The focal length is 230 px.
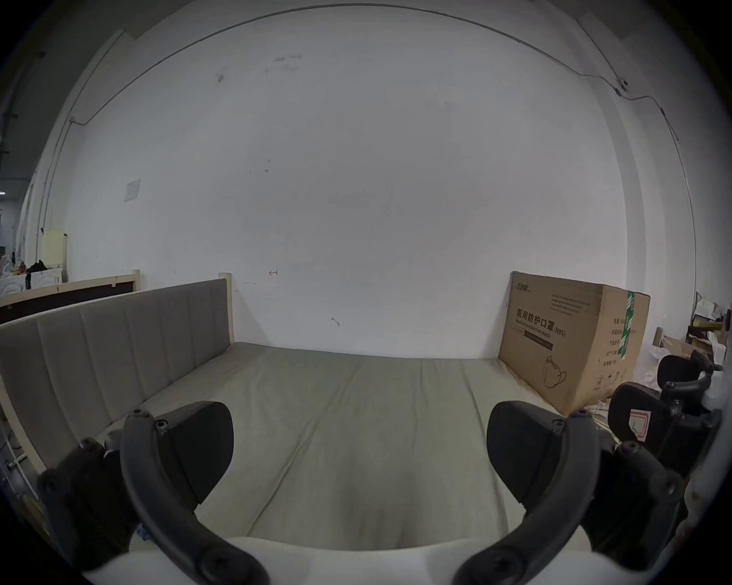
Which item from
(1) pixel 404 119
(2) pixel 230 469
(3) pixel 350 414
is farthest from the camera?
(1) pixel 404 119

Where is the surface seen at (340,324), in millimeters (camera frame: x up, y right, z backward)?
(-157, -124, -1107)

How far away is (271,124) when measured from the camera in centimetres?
96.6

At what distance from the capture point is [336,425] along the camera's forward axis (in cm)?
57.7

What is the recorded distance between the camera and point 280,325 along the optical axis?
111.7 cm

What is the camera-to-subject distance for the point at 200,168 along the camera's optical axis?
100.3cm

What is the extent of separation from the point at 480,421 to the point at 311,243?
1.020 m

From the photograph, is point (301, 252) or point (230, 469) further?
point (301, 252)

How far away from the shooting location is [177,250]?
1.073 meters

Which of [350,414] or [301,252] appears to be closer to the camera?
[350,414]

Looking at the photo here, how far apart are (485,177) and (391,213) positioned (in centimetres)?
55.6

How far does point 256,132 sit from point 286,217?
58.6 cm

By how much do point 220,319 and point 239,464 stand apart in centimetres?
80.0

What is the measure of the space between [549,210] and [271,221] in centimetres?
156.2

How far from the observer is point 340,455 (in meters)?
0.462

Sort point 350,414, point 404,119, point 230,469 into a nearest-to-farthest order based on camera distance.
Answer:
point 230,469 → point 350,414 → point 404,119

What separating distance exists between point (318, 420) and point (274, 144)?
4.228ft

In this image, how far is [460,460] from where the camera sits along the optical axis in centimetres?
43.8

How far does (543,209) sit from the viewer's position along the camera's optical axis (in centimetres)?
99.0

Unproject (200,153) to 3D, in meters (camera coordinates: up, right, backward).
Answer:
(0.875, -1.031, -0.988)

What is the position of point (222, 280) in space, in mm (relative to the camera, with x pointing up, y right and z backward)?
(61, -731, -1000)

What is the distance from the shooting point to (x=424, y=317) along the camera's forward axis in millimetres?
1093

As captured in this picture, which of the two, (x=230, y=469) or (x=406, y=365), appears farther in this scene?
(x=406, y=365)
